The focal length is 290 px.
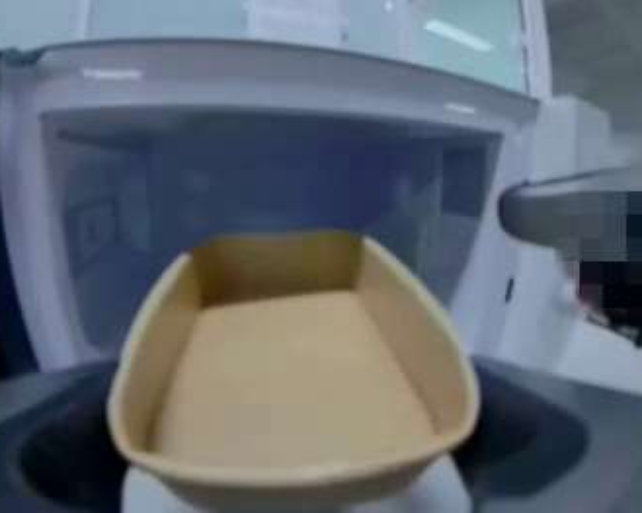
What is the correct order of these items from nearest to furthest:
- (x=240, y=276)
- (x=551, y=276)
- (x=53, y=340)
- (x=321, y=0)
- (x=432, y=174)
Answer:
(x=53, y=340)
(x=240, y=276)
(x=551, y=276)
(x=432, y=174)
(x=321, y=0)

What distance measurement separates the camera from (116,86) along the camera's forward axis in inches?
3.76

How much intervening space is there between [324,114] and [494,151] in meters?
0.132

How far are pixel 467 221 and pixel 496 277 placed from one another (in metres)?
0.050

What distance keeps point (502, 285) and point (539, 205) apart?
0.137 metres

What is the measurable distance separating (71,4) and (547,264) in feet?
3.954

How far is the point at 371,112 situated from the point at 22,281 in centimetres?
19.1

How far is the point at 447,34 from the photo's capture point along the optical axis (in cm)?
139.0

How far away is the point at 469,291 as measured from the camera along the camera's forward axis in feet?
0.762

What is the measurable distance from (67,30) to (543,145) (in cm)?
111.8

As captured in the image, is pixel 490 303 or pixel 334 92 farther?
pixel 490 303

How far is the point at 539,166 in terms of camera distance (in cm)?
19.2

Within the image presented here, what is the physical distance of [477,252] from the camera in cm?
21.8

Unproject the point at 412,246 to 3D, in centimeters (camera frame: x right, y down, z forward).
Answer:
(9.2, -0.9, 29.2)

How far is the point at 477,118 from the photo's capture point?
0.538 feet

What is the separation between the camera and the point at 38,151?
9.1 cm

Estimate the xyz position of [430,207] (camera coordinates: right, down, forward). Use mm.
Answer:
(101, -43, 262)

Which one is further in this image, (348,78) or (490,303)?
(490,303)

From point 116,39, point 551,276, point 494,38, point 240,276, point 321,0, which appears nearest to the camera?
point 116,39

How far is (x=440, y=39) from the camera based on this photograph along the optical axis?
139.0cm

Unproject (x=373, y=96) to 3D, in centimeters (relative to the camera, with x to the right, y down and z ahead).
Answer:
(2.8, -8.1, 13.6)

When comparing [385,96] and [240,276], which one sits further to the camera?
[240,276]

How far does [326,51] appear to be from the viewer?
12.0 centimetres
